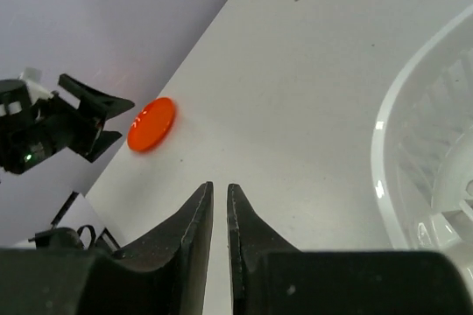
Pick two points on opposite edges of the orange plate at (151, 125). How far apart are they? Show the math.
Actual size: about 14.7 cm
Edges: (132, 149), (171, 101)
Apparent size = sqrt((171 - 132)^2 + (149 - 101)^2) = 62 px
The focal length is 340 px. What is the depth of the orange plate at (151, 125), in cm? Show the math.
Depth = focal length * actual size / apparent size = 340 * 14.7 / 62 = 80.6 cm
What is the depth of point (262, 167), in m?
0.563
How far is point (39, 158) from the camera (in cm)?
47.1
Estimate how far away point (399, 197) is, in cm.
27.3
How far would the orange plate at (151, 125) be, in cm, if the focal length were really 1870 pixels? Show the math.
Depth = focal length * actual size / apparent size = 1870 * 14.7 / 62 = 443.4 cm
